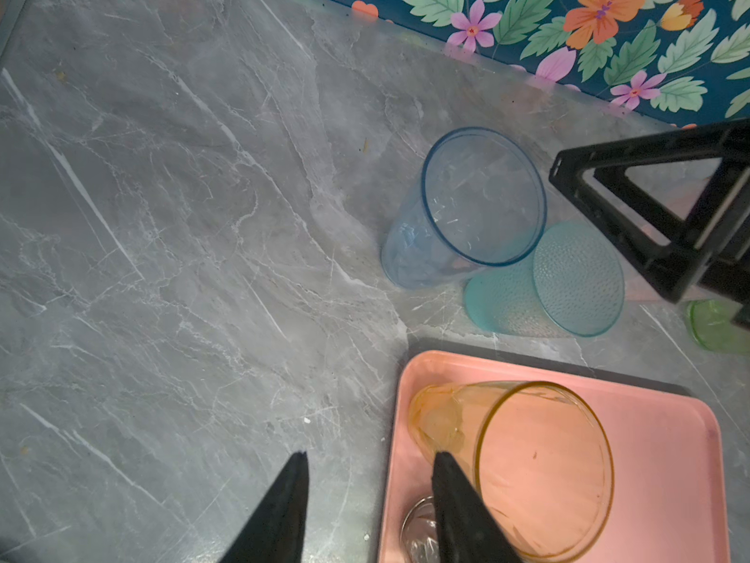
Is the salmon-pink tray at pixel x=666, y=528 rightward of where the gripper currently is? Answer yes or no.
yes
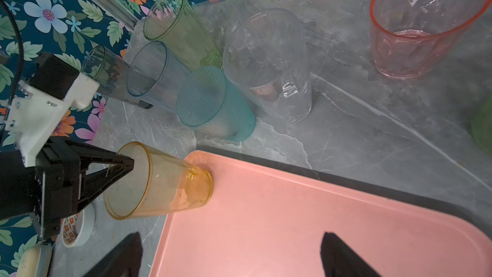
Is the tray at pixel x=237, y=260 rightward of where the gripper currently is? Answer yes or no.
yes
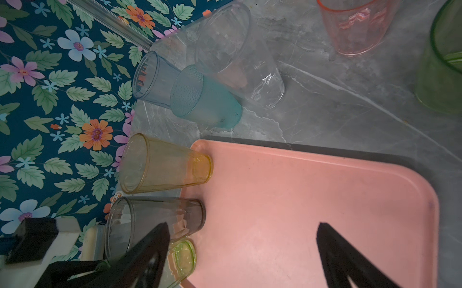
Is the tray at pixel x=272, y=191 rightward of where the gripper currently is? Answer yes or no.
yes
